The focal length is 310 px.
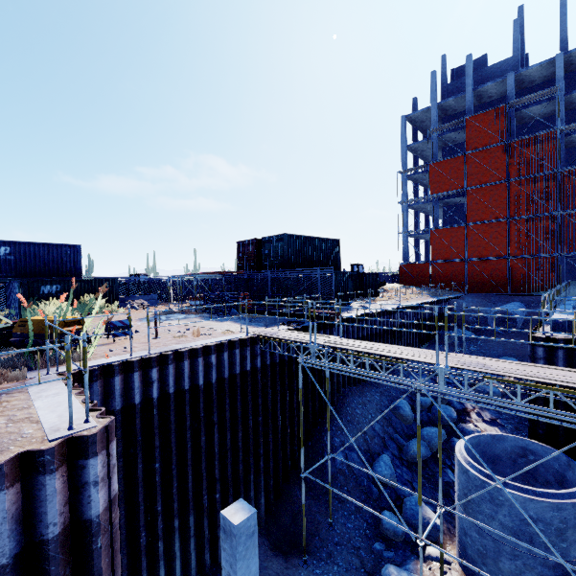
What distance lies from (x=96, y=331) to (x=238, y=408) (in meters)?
5.46

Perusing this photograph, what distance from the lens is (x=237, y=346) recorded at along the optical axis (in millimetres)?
11281

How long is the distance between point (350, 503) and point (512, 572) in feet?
18.2

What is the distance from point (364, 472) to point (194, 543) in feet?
23.9

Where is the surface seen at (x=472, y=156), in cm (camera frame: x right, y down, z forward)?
(2054, -1463, 3384)

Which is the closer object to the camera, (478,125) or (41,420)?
(41,420)

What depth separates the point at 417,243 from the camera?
44.4 m

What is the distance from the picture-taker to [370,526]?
38.3 feet

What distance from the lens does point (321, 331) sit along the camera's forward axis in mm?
14818

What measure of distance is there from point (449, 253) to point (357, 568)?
33.5m

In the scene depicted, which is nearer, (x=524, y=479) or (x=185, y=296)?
(x=524, y=479)

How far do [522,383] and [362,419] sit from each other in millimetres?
10453

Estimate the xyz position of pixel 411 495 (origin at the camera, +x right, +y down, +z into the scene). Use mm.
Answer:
(5170, 8681, 12803)

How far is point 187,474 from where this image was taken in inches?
391

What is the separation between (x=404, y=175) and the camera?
41234mm

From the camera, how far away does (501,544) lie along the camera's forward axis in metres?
8.36

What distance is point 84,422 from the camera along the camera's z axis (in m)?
4.90

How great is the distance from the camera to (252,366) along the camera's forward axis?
1197 centimetres

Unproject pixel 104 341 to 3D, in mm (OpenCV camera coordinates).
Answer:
(-6984, 2053, 11818)

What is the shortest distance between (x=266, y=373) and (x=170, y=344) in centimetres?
391

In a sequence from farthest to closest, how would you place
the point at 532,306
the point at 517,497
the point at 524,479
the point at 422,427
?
the point at 532,306, the point at 422,427, the point at 524,479, the point at 517,497

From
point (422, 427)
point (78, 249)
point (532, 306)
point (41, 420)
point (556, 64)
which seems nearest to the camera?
point (41, 420)
